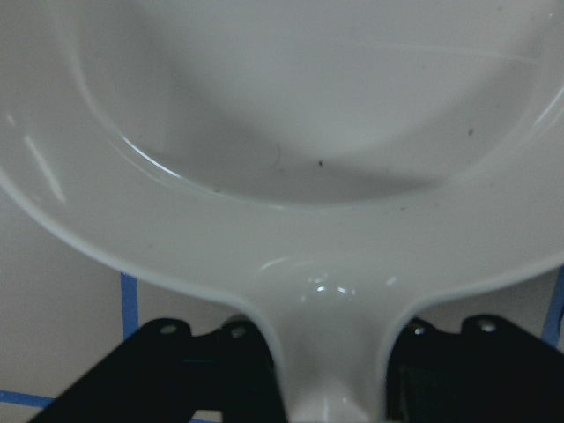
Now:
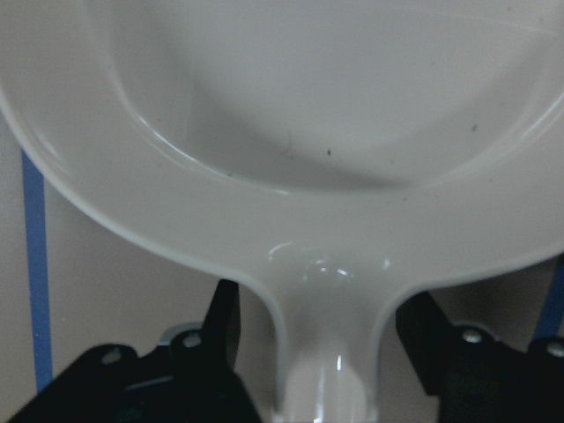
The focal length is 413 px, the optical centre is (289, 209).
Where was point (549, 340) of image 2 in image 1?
on the gripper
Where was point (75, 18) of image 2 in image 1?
out of view
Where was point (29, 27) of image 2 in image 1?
out of view
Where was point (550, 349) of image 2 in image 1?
on the gripper
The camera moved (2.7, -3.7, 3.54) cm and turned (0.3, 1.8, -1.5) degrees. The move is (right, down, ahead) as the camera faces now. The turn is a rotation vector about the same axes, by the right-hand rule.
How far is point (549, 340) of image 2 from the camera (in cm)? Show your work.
In image 1: it moves with the camera, so can't triangulate
Estimated depth ≈ 10.2 cm
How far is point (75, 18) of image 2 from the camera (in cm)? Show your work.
In image 1: out of view, so can't triangulate
Estimated depth ≈ 14.7 cm
